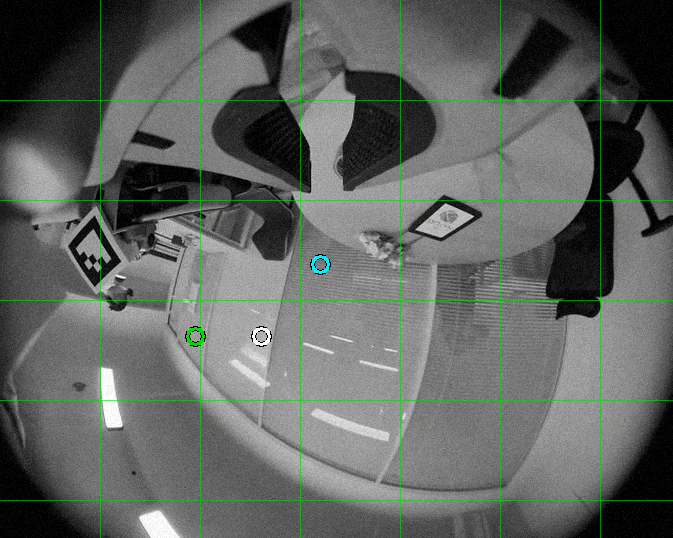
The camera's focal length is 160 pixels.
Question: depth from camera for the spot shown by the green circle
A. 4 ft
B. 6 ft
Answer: B

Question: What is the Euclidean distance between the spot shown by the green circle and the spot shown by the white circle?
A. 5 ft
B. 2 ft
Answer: A

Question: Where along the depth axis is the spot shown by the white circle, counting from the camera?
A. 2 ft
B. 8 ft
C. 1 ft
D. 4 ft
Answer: D

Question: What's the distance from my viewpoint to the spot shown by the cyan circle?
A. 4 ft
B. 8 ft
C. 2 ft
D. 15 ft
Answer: A

